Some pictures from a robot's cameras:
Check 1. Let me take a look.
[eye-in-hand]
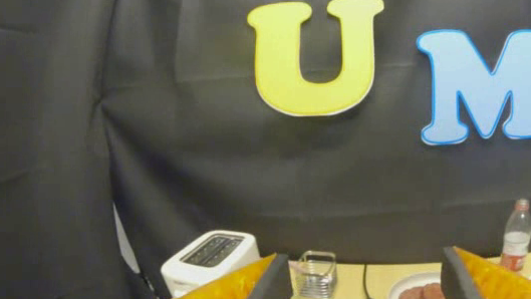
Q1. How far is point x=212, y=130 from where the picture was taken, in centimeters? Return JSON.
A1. {"result_cm": 85.8}

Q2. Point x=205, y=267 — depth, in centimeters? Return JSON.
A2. {"result_cm": 53.9}

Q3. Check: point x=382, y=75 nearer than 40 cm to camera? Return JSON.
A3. {"result": false}

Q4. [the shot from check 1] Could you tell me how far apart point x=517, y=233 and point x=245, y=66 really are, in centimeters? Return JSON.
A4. {"result_cm": 79.4}

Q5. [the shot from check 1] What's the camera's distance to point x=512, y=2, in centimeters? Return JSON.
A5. {"result_cm": 55.0}

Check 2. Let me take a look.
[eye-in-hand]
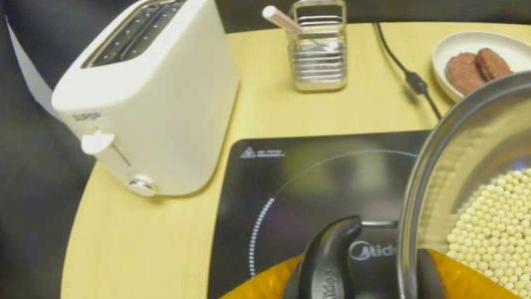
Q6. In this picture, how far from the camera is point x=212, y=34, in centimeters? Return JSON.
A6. {"result_cm": 34.6}

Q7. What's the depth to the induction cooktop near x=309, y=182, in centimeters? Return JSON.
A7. {"result_cm": 27.9}

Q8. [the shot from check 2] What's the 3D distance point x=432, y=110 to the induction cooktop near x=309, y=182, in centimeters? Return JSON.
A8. {"result_cm": 20.5}

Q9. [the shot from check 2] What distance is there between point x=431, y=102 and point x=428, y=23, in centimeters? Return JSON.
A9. {"result_cm": 26.7}

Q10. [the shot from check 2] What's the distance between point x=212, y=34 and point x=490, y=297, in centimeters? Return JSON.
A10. {"result_cm": 36.5}

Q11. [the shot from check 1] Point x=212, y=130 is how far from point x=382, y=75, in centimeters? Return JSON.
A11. {"result_cm": 47.0}

